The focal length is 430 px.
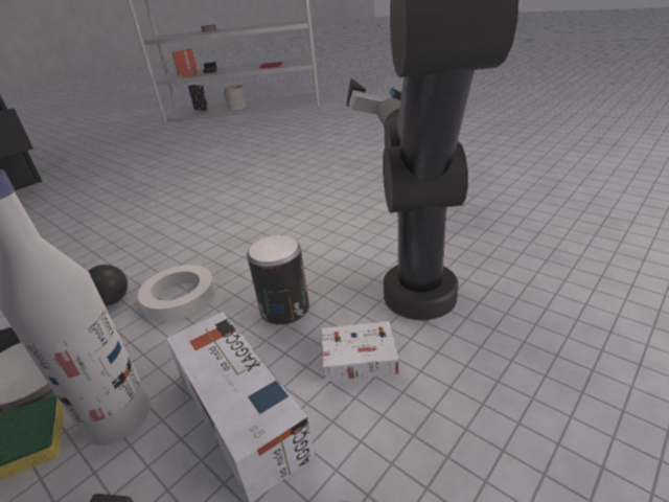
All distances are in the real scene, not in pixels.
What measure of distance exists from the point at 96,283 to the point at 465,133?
1.025m

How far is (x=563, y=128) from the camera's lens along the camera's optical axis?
1.207 meters

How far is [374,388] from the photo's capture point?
50.6cm

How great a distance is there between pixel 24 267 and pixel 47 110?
6.990 feet

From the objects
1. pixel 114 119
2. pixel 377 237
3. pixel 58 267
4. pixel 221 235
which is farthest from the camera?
pixel 114 119

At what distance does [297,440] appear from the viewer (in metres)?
0.410

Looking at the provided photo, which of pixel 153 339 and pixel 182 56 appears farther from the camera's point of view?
pixel 182 56

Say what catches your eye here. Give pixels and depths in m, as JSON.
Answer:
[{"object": "box", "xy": [241, 405], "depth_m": 0.421}, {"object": "ball", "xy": [109, 282], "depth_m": 0.655}]

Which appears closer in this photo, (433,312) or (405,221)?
(405,221)

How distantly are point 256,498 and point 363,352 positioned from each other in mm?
192

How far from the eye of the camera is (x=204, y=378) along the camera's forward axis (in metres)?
0.455

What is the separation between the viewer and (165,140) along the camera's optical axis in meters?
1.449

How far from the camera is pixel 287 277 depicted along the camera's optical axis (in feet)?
1.871

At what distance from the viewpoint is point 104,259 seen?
814 millimetres

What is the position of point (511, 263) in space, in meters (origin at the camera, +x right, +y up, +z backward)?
(0.285, -0.019, -0.691)

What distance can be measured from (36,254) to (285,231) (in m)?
0.500

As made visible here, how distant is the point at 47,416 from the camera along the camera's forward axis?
0.481m

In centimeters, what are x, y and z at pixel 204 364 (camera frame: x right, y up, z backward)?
(-14.3, -12.5, -47.2)
